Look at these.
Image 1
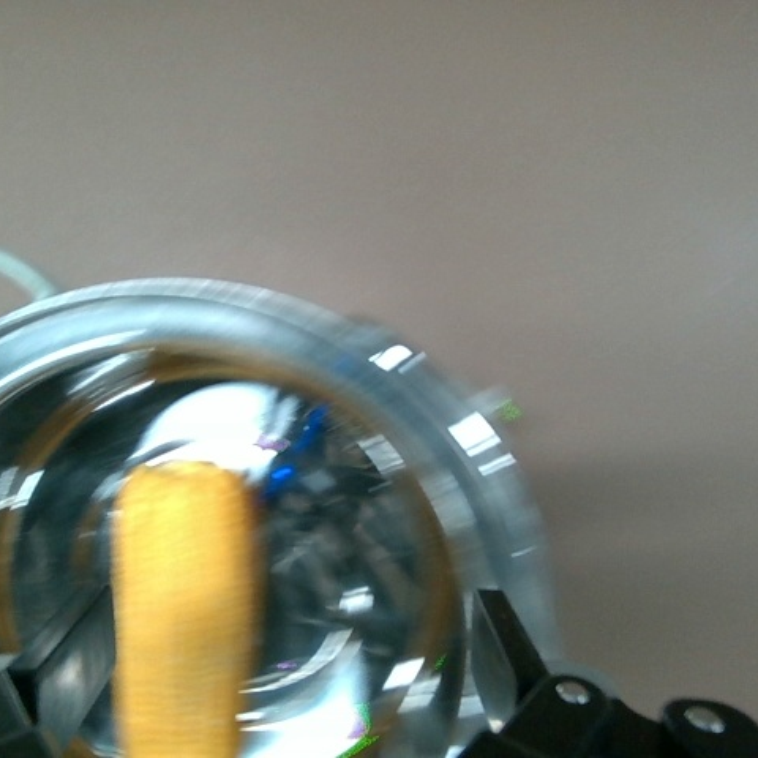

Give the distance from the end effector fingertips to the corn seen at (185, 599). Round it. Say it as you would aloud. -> seven centimetres
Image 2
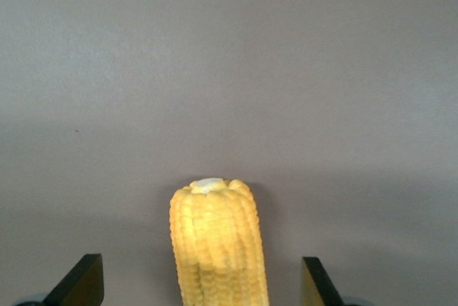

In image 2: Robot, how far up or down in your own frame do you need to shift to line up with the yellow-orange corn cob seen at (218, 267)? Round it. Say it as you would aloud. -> down: one centimetre
